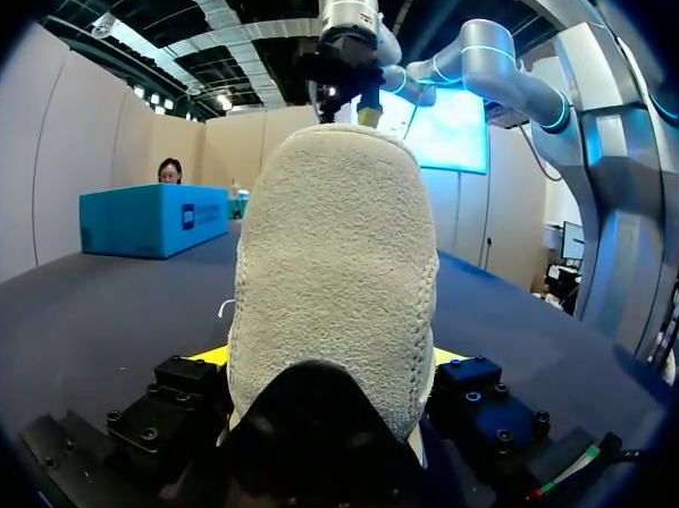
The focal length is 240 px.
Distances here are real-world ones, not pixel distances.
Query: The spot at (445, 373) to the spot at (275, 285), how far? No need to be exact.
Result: 64 millimeters
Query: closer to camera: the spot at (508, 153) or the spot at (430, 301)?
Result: the spot at (430, 301)
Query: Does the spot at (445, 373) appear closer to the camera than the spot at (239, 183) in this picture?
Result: yes
